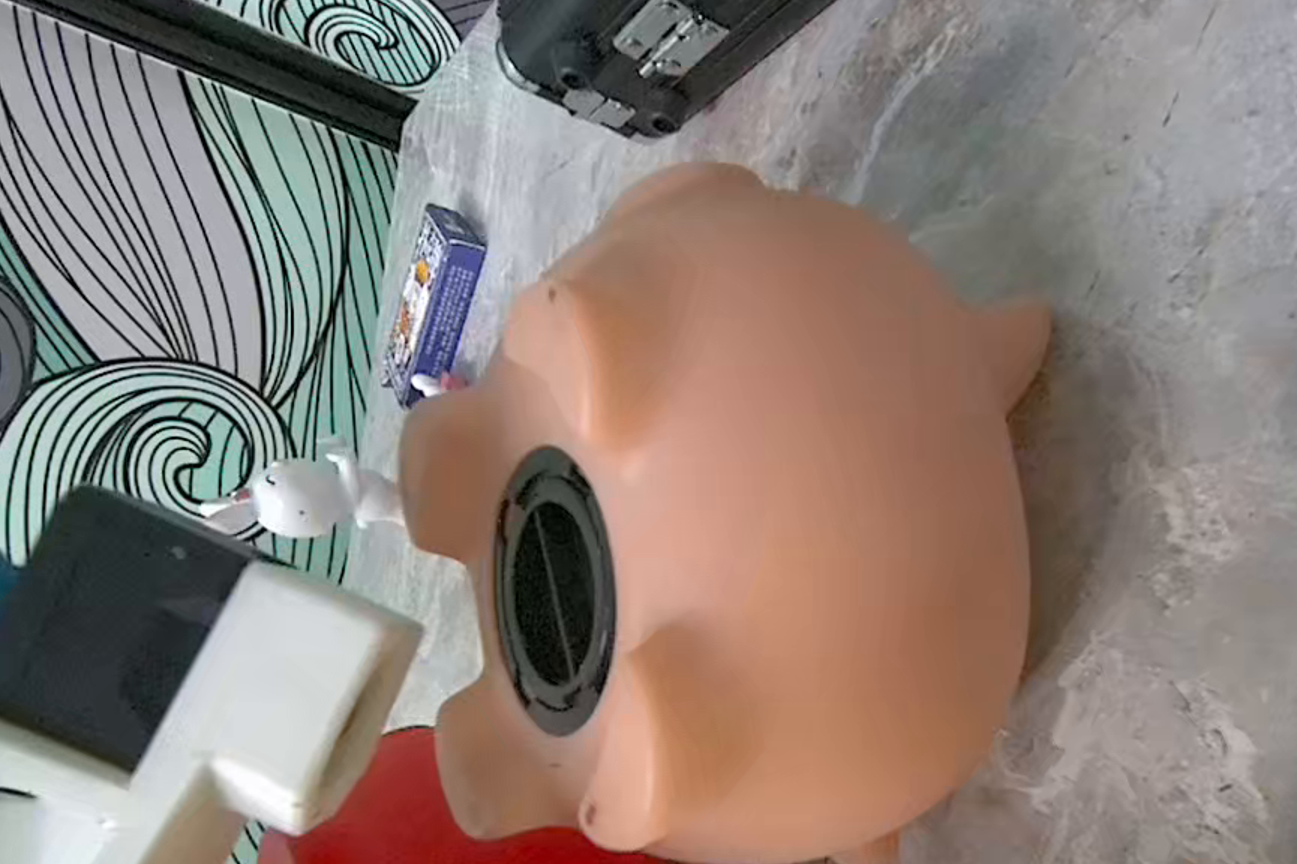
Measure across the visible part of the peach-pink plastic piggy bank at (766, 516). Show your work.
Actual span ≈ 11.1 cm
Edge pixels: (401, 491), (1025, 535)
Apparent span = √((1025 − 401)² + (535 − 491)²) = 626 px
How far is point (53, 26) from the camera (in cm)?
64.1
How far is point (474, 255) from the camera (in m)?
0.525
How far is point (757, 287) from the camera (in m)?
0.149
